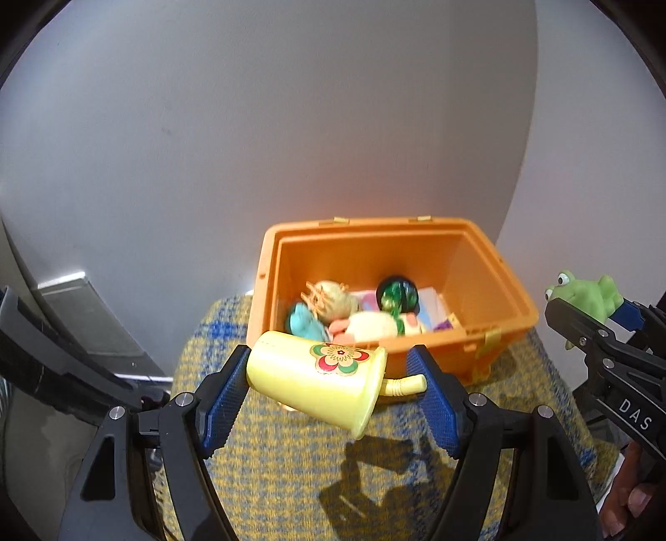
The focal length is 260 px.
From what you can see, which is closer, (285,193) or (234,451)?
(234,451)

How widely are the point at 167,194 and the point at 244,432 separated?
35.0 cm

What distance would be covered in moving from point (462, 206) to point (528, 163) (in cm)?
15.5

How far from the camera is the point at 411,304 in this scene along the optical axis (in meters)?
0.34

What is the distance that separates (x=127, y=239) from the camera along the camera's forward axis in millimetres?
339

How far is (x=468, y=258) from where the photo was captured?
0.33m

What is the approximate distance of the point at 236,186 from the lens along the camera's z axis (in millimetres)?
324

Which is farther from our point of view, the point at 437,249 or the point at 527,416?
the point at 437,249

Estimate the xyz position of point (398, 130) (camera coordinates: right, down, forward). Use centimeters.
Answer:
(9.4, -20.5, 29.7)

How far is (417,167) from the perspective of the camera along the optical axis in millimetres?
338

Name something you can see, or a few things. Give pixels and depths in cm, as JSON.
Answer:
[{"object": "tan straw-haired toy", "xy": [333, 298], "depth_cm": 32.2}, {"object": "teal soft toy", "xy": [304, 323], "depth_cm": 28.8}, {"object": "short straw", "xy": [403, 385], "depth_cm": 9.2}, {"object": "plain grey wall", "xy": [250, 146], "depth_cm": 28.8}, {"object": "dark green glossy ball", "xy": [396, 296], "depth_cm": 33.5}]

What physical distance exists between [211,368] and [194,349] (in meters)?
0.05

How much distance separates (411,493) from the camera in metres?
0.20

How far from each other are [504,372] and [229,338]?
0.41 metres

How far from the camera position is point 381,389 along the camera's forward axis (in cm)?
9.4

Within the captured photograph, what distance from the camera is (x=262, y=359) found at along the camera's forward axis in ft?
0.33

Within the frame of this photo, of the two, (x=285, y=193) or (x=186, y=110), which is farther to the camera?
(x=285, y=193)

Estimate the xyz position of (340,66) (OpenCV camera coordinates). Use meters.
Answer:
(0.013, -0.259, 0.229)
